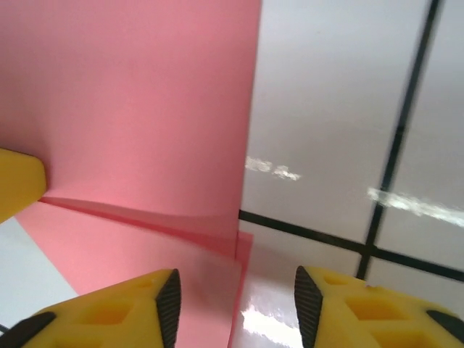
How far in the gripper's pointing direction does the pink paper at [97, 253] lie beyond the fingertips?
0.039 m.
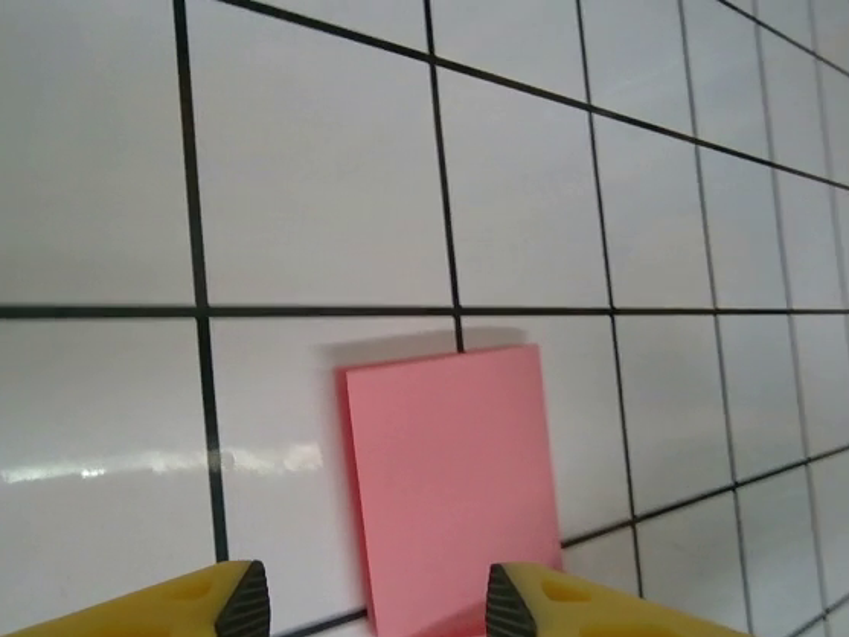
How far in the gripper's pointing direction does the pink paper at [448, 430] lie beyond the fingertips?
0.122 m.
